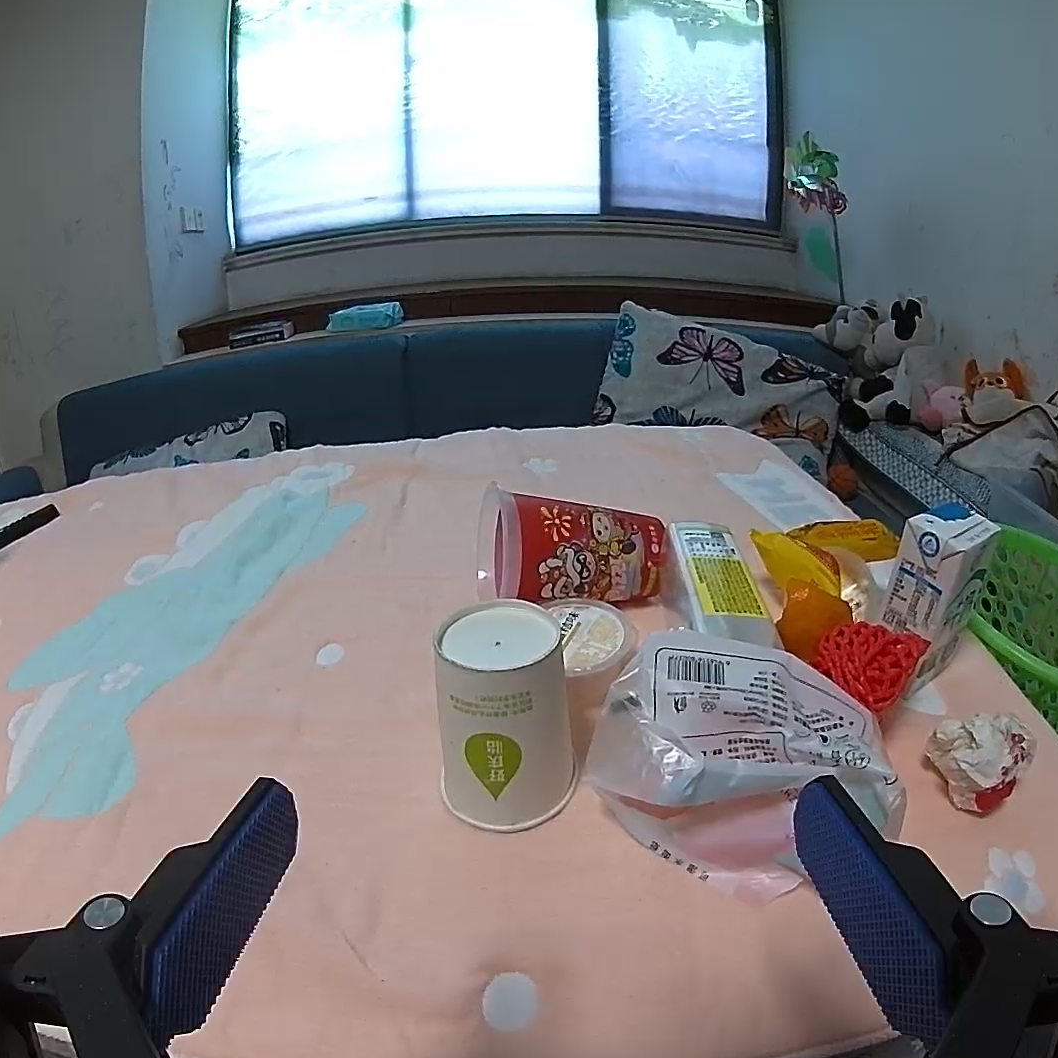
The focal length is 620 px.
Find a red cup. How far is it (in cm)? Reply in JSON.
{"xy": [539, 550], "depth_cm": 35.9}
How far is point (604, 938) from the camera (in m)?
0.219
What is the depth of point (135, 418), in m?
1.309
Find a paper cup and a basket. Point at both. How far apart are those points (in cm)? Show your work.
Paper cup: pixel (500, 654), depth ≈ 24.2 cm
Basket: pixel (1044, 618), depth ≈ 49.3 cm
Offset in the image plane ≈ 55.3 cm
Depth offset = 49.3 - 24.2 = 25.1 cm
Straight-line distance = sqrt(offset in the image plane^2 + depth offset^2) = sqrt(55.3^2 + 25.1^2) = 60.7 cm
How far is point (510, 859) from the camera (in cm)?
25.2
